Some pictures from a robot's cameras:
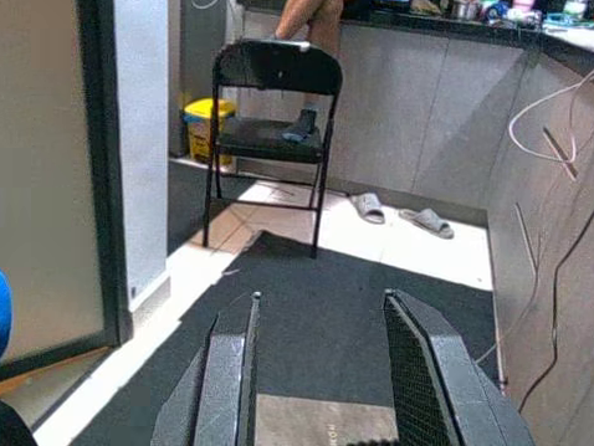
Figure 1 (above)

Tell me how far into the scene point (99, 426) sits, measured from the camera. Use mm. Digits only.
993
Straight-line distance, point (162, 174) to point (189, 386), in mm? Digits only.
1168
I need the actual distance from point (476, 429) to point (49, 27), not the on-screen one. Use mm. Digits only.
980
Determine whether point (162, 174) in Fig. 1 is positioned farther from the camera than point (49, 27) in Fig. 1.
Yes
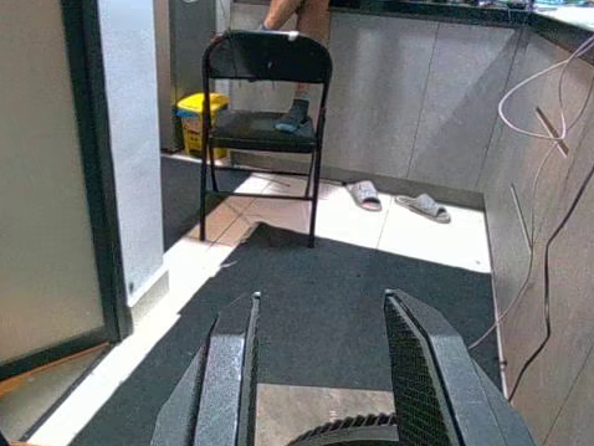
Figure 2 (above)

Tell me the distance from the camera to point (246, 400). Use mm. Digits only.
74
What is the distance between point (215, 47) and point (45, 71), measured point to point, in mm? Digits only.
619
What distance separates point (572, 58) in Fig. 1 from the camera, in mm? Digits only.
1286
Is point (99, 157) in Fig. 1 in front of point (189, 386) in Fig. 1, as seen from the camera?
No
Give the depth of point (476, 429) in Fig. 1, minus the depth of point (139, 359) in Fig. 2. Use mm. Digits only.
-1097
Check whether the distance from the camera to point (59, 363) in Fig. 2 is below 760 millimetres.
No
